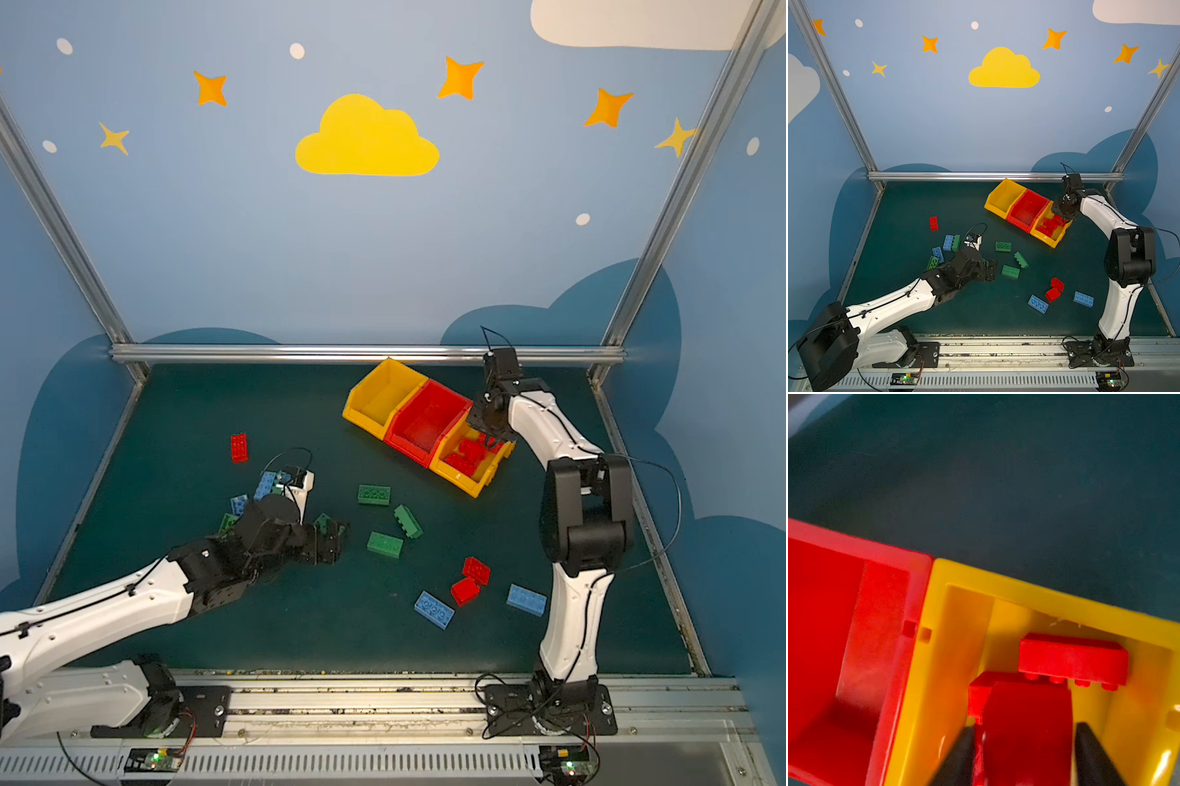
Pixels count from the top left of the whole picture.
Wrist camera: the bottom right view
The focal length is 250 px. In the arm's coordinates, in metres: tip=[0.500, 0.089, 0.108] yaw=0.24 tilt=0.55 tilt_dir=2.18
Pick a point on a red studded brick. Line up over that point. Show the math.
Red studded brick: at (1026, 738)
Spot straight below the gripper: (1012, 741)
Error right in the picture ≈ 0.006 m
Error up in the picture ≈ 0.005 m
Picture right, in the arm's axes = (cos(yaw), sin(yaw)) = (cos(0.24), sin(0.24)) = (0.971, 0.238)
Picture up, in the arm's axes = (-sin(yaw), cos(yaw)) = (-0.238, 0.971)
Move = error right × picture right + error up × picture up = 0.006 × (0.971, 0.238) + 0.005 × (-0.238, 0.971) = (0.005, 0.006) m
New position = tip + move = (0.500, 0.089) + (0.005, 0.006) = (0.505, 0.095) m
Length of the move = √(0.005² + 0.006²) = 0.008 m
Lined up already (within 0.02 m)? 0.008 < 0.02, so yes
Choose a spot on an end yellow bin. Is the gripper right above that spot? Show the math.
End yellow bin: at (1044, 607)
Spot straight below the gripper: (1012, 741)
Error right in the picture ≈ 0.011 m
Error up in the picture ≈ 0.049 m
Picture right, in the arm's axes = (cos(yaw), sin(yaw)) = (cos(0.24), sin(0.24)) = (0.971, 0.238)
Picture up, in the arm's axes = (-sin(yaw), cos(yaw)) = (-0.238, 0.971)
Move = error right × picture right + error up × picture up = 0.011 × (0.971, 0.238) + 0.049 × (-0.238, 0.971) = (-0.001, 0.050) m
New position = tip + move = (0.500, 0.089) + (-0.001, 0.050) = (0.499, 0.139) m
Length of the move = √((-0.001)² + 0.050²) = 0.050 m
Lined up (within 0.02 m)? 0.050 ≥ 0.02, so no
